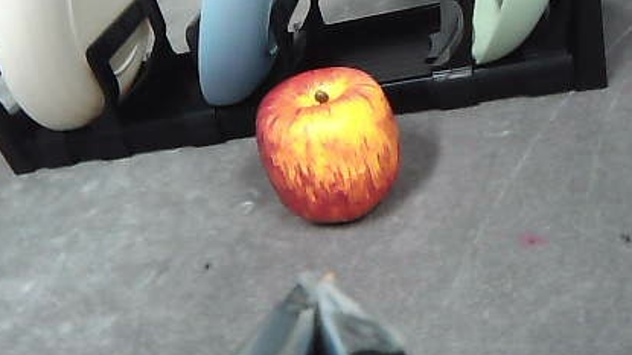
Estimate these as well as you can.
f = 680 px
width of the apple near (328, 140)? I'd estimate 6.7 centimetres.
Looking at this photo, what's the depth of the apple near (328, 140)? I'd estimate 31.5 centimetres.
